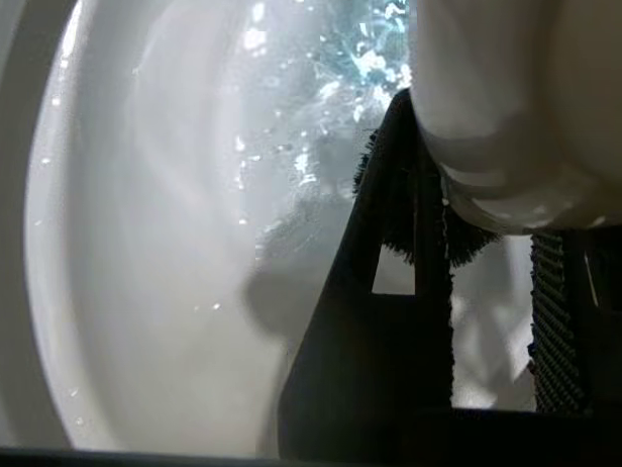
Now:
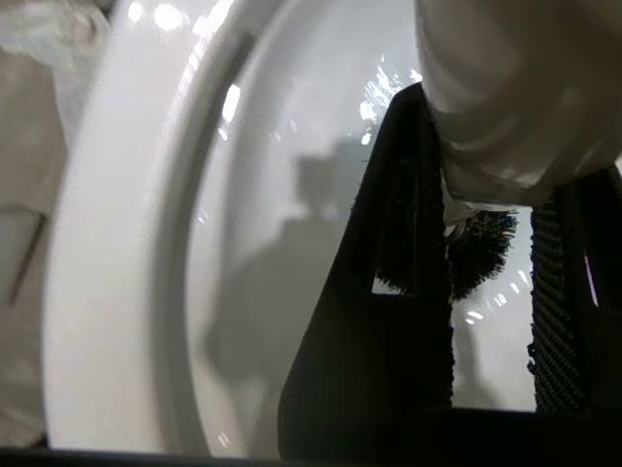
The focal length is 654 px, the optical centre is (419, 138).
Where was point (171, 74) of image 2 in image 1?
out of view
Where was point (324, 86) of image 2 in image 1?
[198, 14]
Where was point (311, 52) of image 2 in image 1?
out of view
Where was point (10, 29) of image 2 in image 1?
out of view
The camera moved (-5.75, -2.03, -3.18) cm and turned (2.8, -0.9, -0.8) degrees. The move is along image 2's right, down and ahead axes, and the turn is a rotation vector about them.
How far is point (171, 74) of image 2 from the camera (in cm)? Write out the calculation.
Same point in image 1: out of view, so can't triangulate
Estimated depth ≈ 27.9 cm
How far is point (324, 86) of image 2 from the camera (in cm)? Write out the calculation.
Same point in image 1: (198, 14)
Lens distortion: small
Corrected for the turn = (198, 14) rotated by (-2.8, 0.9, 0.8) degrees = (213, 44)
Parallax in x = 213 - 324 = -111 px
Pixels from centre = 213 - 419 = -206 px
Depth = (focal length · move right - pixels from centre · move ahead) / parallax = (654 · (-5.75) - (-206) · (-3.18)) / (-111) = (-3760.5 - 655.08) / (-111) = -4415.58 / (-111) = 39.8 cm
